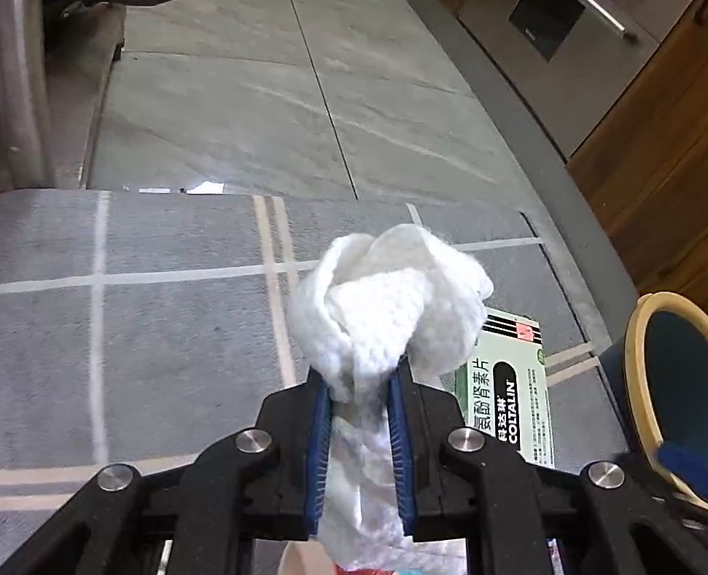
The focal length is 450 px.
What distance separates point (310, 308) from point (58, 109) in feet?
1.79

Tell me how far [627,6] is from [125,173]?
35.92 inches

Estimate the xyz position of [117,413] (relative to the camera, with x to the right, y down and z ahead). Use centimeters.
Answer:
(-12.9, 7.1, 21.5)

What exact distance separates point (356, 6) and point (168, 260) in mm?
1193

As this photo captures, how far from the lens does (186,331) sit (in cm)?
25.5

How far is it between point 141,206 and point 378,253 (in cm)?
22.9

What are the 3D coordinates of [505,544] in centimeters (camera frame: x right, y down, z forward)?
(2.1, 3.7, 5.3)

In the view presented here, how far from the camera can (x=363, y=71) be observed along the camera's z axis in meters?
0.93

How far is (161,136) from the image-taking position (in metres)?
0.63

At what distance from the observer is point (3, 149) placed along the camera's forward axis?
22.2 centimetres

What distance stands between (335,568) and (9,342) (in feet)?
0.70

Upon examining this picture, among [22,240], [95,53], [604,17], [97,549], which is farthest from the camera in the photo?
[604,17]

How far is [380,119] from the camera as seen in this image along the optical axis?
2.776 ft

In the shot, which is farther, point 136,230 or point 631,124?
point 631,124

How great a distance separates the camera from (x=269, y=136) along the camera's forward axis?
0.71 m

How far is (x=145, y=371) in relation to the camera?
234mm

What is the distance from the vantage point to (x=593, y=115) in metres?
0.73

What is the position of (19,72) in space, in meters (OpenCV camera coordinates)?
(-0.196, -0.119, 0.183)

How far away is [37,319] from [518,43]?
3.465 ft

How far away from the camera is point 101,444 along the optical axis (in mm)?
202

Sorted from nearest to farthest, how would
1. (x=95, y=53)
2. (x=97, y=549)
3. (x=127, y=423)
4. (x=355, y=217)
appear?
1. (x=97, y=549)
2. (x=127, y=423)
3. (x=355, y=217)
4. (x=95, y=53)

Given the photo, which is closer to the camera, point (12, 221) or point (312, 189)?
point (12, 221)

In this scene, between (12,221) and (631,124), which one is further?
(631,124)
